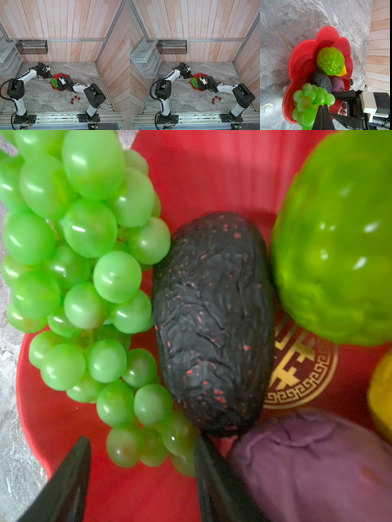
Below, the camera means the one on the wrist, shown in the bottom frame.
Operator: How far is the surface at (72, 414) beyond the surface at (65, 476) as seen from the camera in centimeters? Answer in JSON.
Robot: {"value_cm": 4.4}
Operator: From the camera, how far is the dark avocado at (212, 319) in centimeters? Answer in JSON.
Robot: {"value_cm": 8.3}
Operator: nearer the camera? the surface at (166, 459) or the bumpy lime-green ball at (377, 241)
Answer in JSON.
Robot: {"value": "bumpy lime-green ball at (377, 241)"}
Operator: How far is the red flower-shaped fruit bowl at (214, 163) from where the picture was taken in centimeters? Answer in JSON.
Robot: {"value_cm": 13.1}
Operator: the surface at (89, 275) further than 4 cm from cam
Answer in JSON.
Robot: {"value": true}
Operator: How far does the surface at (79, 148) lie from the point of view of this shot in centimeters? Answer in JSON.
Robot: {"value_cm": 6.3}
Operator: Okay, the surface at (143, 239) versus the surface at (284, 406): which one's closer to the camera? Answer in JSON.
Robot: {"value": "surface at (143, 239)"}
